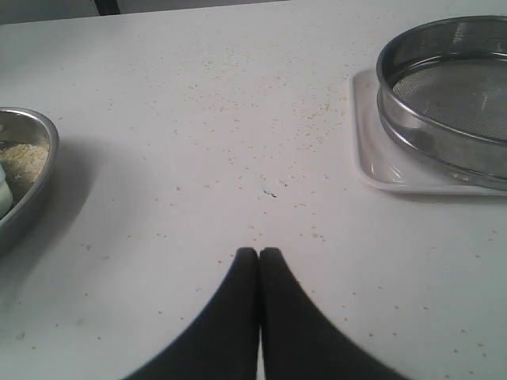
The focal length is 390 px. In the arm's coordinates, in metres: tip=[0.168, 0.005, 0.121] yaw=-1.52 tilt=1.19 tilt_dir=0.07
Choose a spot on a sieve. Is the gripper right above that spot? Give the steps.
Sieve: pixel (443, 126)
Going straight down, the gripper lands: below the image
Gap right in the image ≈ 0.131 m
Gap up in the image ≈ 0.164 m
Image right, in the arm's axes = (cos(yaw), sin(yaw)) = (cos(-1.52), sin(-1.52)) = (0.051, -0.999)
Image up, in the arm's axes = (-sin(yaw), cos(yaw)) = (0.999, 0.051)
Move = gap right × image right + gap up × image up = 0.131 × (0.051, -0.999) + 0.164 × (0.999, 0.051) = (0.171, -0.123) m
Goal = tip + move = (0.168, 0.005) + (0.171, -0.123) = (0.339, -0.118) m
Distance to move = √(0.171² + (-0.123)²) = 0.211 m
Lined up (within 0.02 m)? 0.211 ≥ 0.02, so no
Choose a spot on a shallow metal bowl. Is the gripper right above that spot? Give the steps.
Shallow metal bowl: pixel (24, 182)
Going straight down, the gripper lands: below the image
Gap right in the image ≈ -0.218 m
Gap up in the image ≈ 0.195 m
Image right, in the arm's axes = (cos(yaw), sin(yaw)) = (cos(-1.52), sin(-1.52)) = (0.051, -0.999)
Image up, in the arm's axes = (-sin(yaw), cos(yaw)) = (0.999, 0.051)
Move = gap right × image right + gap up × image up = -0.218 × (0.051, -0.999) + 0.195 × (0.999, 0.051) = (0.184, 0.228) m
Goal = tip + move = (0.168, 0.005) + (0.184, 0.228) = (0.352, 0.233) m
Distance to move = √(0.184² + 0.228²) = 0.293 m
Lined up (within 0.02 m)? 0.293 ≥ 0.02, so no
